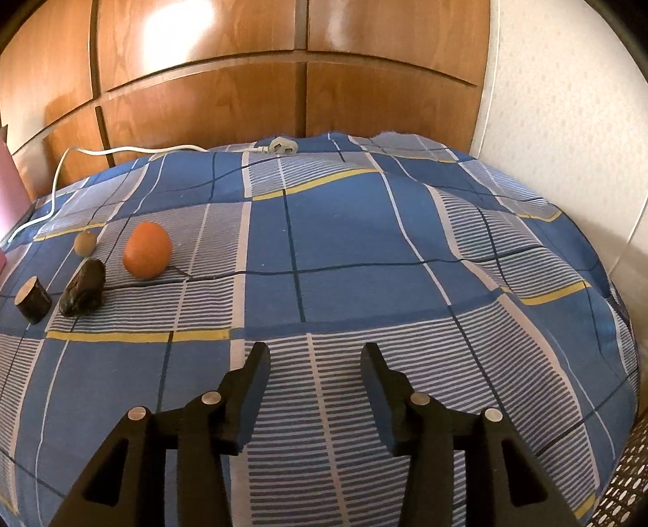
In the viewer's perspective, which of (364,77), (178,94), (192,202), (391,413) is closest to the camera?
(391,413)

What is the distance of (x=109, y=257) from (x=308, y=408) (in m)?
0.211

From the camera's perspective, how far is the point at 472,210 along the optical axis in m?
0.199

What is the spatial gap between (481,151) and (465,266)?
449 mm

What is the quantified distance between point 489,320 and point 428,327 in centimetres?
4.5

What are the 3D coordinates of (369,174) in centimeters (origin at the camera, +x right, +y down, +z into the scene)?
(4.2, -8.4, 22.8)

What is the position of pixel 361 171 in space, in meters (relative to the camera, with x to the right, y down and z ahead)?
(0.036, -0.087, 0.231)

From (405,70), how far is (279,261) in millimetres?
444

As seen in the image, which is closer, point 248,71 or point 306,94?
point 248,71

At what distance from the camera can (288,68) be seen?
0.339 m

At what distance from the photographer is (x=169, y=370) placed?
107mm

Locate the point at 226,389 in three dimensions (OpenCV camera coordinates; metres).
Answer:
(-0.033, 0.042, 0.075)

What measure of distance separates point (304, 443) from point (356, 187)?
0.666ft

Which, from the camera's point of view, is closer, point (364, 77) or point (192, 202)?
point (192, 202)

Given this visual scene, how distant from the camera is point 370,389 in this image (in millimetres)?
92

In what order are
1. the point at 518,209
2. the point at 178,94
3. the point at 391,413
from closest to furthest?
1. the point at 391,413
2. the point at 518,209
3. the point at 178,94

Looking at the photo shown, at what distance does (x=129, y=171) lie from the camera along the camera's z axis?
1.021 feet

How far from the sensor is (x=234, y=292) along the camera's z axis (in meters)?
0.152

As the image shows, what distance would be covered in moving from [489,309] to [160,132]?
0.526m

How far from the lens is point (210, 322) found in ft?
0.437

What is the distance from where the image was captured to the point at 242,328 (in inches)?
5.19

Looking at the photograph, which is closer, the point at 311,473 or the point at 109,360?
the point at 311,473

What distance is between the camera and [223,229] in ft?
0.665
